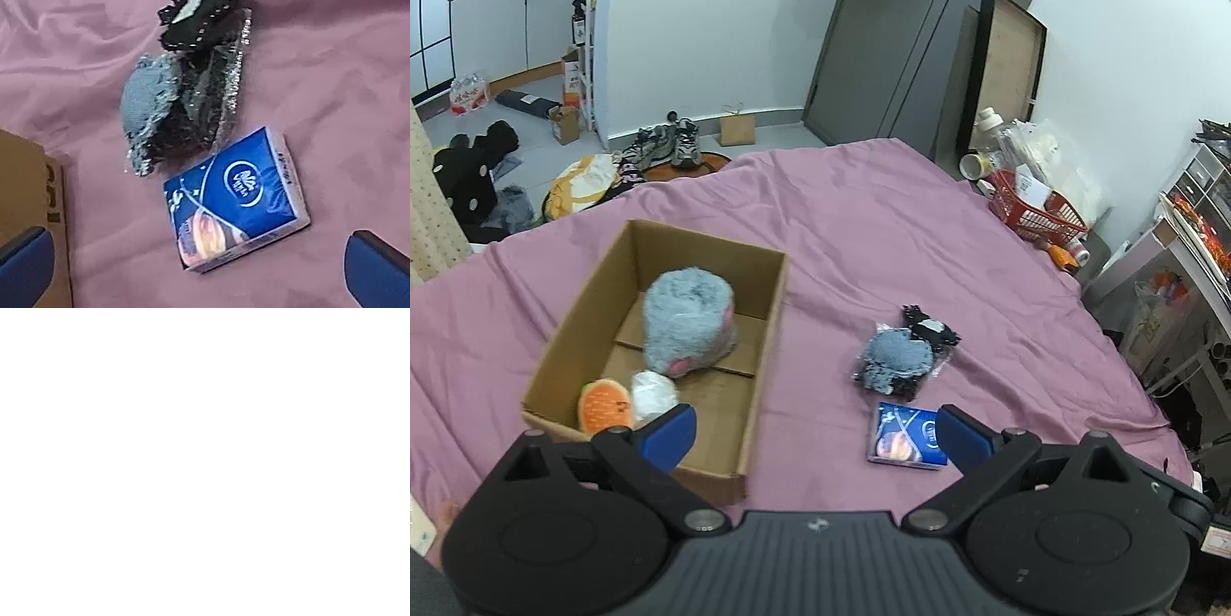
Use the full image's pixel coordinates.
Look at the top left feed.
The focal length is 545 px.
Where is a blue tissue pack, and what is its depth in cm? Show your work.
Location: (237, 200)
Opposite edges: (172, 226), (296, 171)
Apparent size = √((296 - 172)² + (226 - 171)²) = 136 px
Physical size ≈ 7.0 cm
Depth = focal length · physical size / apparent size = 545 · 7.0 / 136 = 28.1 cm
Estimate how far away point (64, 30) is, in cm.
45.5
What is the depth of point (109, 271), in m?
0.323
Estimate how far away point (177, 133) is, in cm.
29.9
